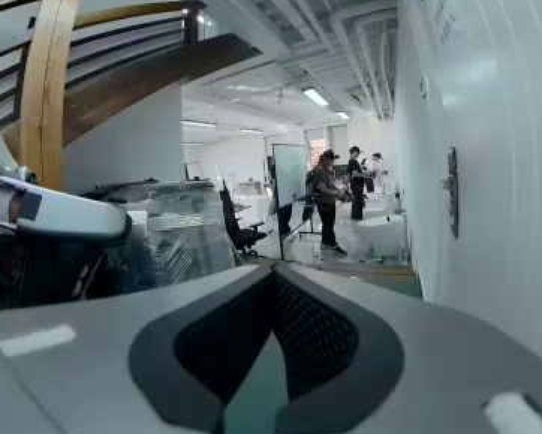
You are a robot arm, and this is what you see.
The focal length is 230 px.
- For this image, is the camera closer to the lock plate at 451,189 or not, when compared with pixel 159,246? (yes/no)
- Yes
- What's the distance between pixel 159,246 and pixel 427,277? Roughly is fine.
- About 1.7 meters apart.
- Along the viewing direction, how far away is pixel 312,20? Roughly is fine.
- 1.3 meters, roughly.
- Depth of pixel 282,201 from the viewer? Roughly is fine.
- It's 3.2 meters away.
- Pixel 367,259 is how far from the lock plate at 451,189? Roughly is fine.
- 2.6 meters or so.
- What's the distance from my viewpoint to pixel 367,259? Roughly is fine.
- The depth is 3.1 meters.
- How far is pixel 393,225 from me, looking through this camera? Roughly is fine.
- It's about 3.0 meters away.
